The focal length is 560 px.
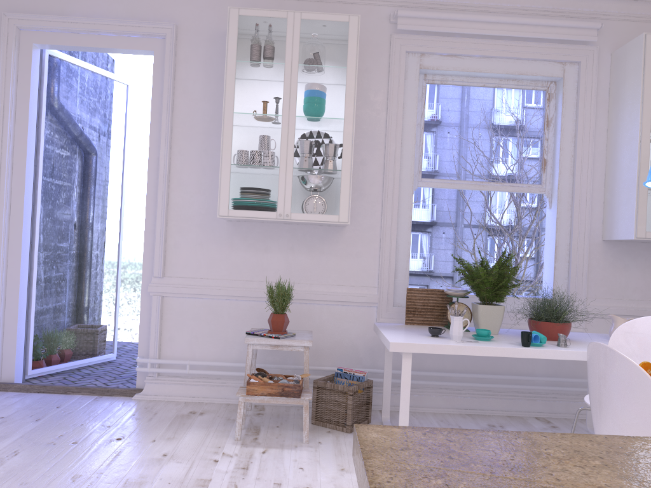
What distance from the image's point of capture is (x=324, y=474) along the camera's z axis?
2.70 meters

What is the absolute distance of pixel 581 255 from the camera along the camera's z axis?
3.93 meters

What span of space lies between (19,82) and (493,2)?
3323 mm

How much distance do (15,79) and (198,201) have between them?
1509 mm

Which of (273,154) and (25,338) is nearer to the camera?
(273,154)

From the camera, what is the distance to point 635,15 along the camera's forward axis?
12.9 feet

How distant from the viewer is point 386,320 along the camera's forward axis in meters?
3.89

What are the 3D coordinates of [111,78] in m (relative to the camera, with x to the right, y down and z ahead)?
(-1.77, -1.37, 4.66)

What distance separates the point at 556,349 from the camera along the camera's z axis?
2.91 metres

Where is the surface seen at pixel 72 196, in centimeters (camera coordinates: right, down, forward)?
(-196, -37, 438)

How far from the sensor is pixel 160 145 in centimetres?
385

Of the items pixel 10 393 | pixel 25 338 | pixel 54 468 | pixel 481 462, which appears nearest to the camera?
pixel 481 462

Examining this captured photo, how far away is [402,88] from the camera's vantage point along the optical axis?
3.91 metres

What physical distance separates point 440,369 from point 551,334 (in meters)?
0.94

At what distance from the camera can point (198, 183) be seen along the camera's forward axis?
3.87 m

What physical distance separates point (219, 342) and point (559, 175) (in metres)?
2.64

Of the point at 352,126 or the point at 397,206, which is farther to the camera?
the point at 397,206

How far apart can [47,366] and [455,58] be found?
12.3ft

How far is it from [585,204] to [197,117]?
276 centimetres

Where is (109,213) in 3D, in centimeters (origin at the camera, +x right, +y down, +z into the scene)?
(-182, -25, 473)

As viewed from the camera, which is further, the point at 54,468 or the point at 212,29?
the point at 212,29

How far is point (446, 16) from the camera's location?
3.79 metres

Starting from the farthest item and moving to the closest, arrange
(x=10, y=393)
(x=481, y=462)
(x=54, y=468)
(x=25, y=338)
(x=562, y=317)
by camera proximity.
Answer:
(x=25, y=338) → (x=10, y=393) → (x=562, y=317) → (x=54, y=468) → (x=481, y=462)
